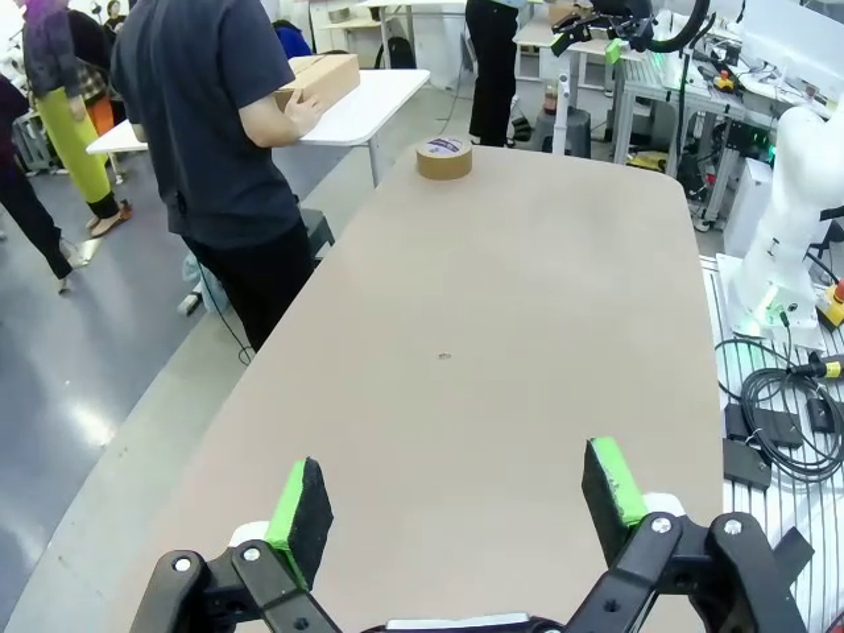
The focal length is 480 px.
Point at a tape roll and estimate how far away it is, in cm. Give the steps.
Location: (445, 158)
Edges: (416, 158), (471, 158)
Span in the image = 471 - 416 = 55 px
Real span ≈ 10.7 cm
Distance = focal length * real span / span in the image = 480 * 10.7 / 55 = 93.4 cm
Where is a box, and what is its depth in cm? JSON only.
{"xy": [319, 79], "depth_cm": 119.8}
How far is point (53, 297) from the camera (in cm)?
218.5
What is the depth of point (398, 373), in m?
0.573
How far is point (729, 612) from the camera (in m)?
0.072
